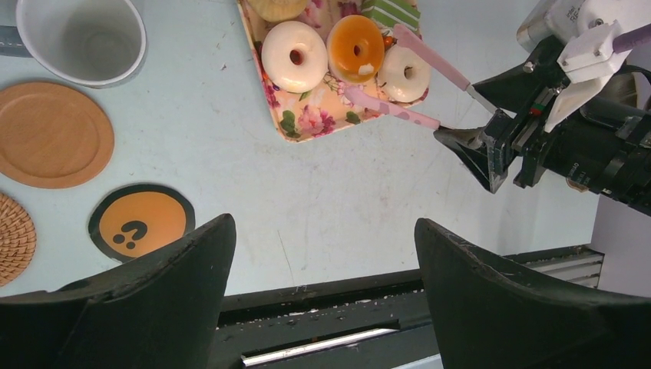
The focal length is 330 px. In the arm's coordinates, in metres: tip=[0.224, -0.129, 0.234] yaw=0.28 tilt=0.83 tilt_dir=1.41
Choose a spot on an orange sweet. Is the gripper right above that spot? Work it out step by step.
Orange sweet: pixel (355, 41)
Where the gripper would land: (234, 172)
Error right in the image: about 0.125 m
Error up in the image: about 0.138 m
Image right, in the arm's axes = (cos(yaw), sin(yaw)) = (cos(0.28), sin(0.28)) = (0.961, 0.276)
Image up, in the arm's axes = (-sin(yaw), cos(yaw)) = (-0.276, 0.961)
Move = error right * image right + error up * image up = 0.125 * (0.961, 0.276) + 0.138 * (-0.276, 0.961) = (0.082, 0.167) m
New position = tip + move = (0.224, -0.129) + (0.082, 0.167) = (0.306, 0.038) m
Distance to move = sqrt(0.082^2 + 0.167^2) = 0.186 m
Lined up (within 0.02 m)? 0.186 >= 0.02, so no
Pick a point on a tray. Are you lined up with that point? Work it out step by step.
Tray: pixel (315, 113)
Where the gripper would land: (234, 172)
Error right in the image: about 0.092 m
Error up in the image: about 0.064 m
Image right, in the arm's axes = (cos(yaw), sin(yaw)) = (cos(0.28), sin(0.28)) = (0.961, 0.276)
Image up, in the arm's axes = (-sin(yaw), cos(yaw)) = (-0.276, 0.961)
Move = error right * image right + error up * image up = 0.092 * (0.961, 0.276) + 0.064 * (-0.276, 0.961) = (0.071, 0.087) m
New position = tip + move = (0.224, -0.129) + (0.071, 0.087) = (0.295, -0.042) m
Distance to move = sqrt(0.071^2 + 0.087^2) = 0.112 m
Lined up (within 0.02 m)? 0.112 >= 0.02, so no
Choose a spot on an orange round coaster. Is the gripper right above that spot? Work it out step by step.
Orange round coaster: pixel (57, 140)
Where the gripper would land: (234, 172)
Error right in the image: about -0.148 m
Error up in the image: about 0.035 m
Image right, in the arm's axes = (cos(yaw), sin(yaw)) = (cos(0.28), sin(0.28)) = (0.961, 0.276)
Image up, in the arm's axes = (-sin(yaw), cos(yaw)) = (-0.276, 0.961)
Move = error right * image right + error up * image up = -0.148 * (0.961, 0.276) + 0.035 * (-0.276, 0.961) = (-0.152, -0.007) m
New position = tip + move = (0.224, -0.129) + (-0.152, -0.007) = (0.072, -0.136) m
Distance to move = sqrt((-0.152)^2 + (-0.007)^2) = 0.152 m
Lined up (within 0.02 m)? 0.152 >= 0.02, so no
